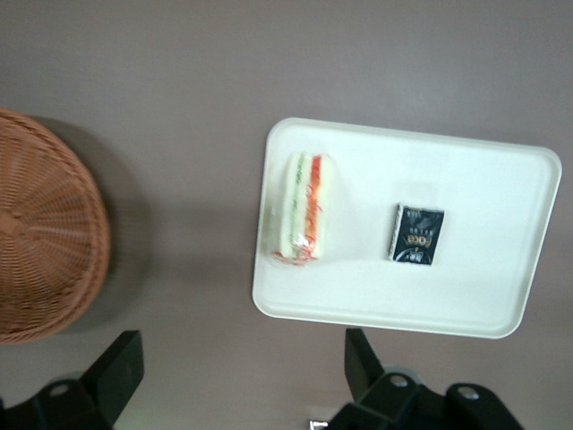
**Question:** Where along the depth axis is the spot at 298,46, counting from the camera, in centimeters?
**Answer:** approx. 41.6 centimeters

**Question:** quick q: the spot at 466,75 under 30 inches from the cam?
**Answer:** yes

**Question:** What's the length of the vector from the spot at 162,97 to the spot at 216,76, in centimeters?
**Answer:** approx. 7.2 centimeters

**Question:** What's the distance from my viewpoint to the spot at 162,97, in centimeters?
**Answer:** approx. 42.8 centimeters

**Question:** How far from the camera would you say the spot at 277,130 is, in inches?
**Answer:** approx. 17.1 inches

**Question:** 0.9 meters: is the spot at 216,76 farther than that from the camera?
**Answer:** no

